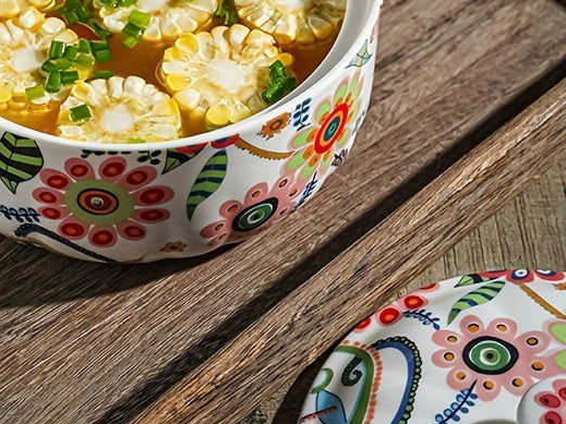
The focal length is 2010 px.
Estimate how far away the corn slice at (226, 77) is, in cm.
78.7
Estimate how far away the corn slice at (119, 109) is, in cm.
77.3
